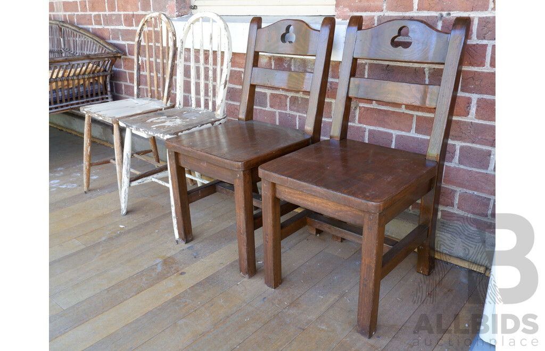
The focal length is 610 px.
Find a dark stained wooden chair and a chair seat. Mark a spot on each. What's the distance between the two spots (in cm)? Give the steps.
Dark stained wooden chair: at (370, 166), depth: about 188.0 cm
Chair seat: at (350, 172), depth: about 183.7 cm
Gap across the image: about 6.9 cm
Depth gap = 188.0 - 183.7 = 4.3 cm
Total distance = sqrt(gap across the image^2 + depth gap^2) = sqrt(6.9^2 + 4.3^2) = 8.1 cm
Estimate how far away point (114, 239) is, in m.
2.40
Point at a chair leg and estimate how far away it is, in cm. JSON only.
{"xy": [370, 273], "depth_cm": 175.4}
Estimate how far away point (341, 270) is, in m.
2.16
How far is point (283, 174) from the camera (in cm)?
184.1
